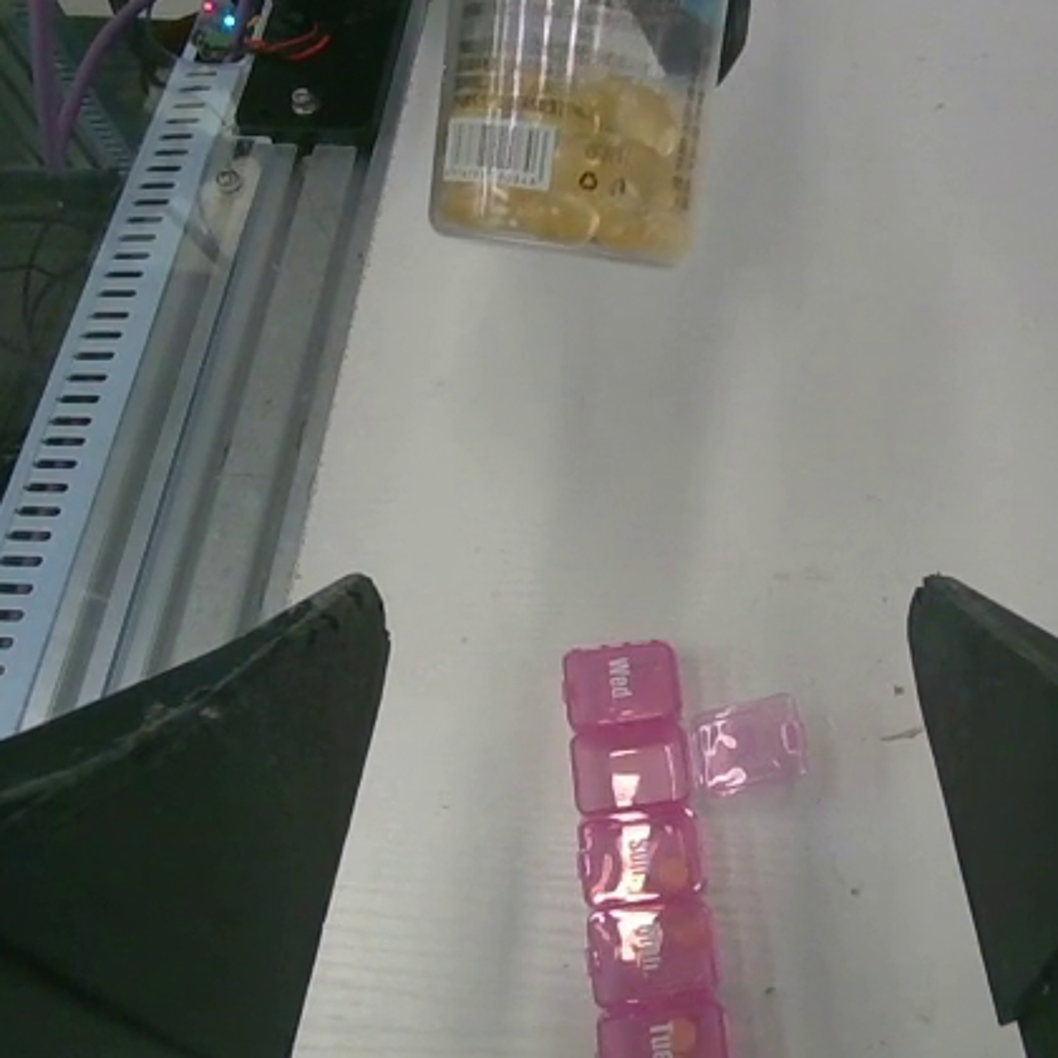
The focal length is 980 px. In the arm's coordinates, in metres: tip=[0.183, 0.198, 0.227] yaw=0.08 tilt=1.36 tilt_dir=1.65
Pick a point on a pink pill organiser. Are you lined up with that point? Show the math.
Pink pill organiser: pixel (641, 762)
Going straight down, the gripper lands at: (652, 811)
Error right in the picture ≈ -0.005 m
Error up in the picture ≈ 0.016 m
Picture right, in the arm's axes = (cos(yaw), sin(yaw)) = (cos(0.08), sin(0.08)) = (0.997, 0.080)
Picture up, in the arm's axes = (-sin(yaw), cos(yaw)) = (-0.080, 0.997)
Move = error right * picture right + error up * picture up = -0.005 * (0.997, 0.080) + 0.016 * (-0.080, 0.997) = (-0.006, 0.016) m
Goal = tip + move = (0.183, 0.198) + (-0.006, 0.016) = (0.177, 0.214) m
Distance to move = sqrt((-0.006)^2 + 0.016^2) = 0.017 m
Lined up (within 0.02 m)? 0.017 < 0.02, so yes
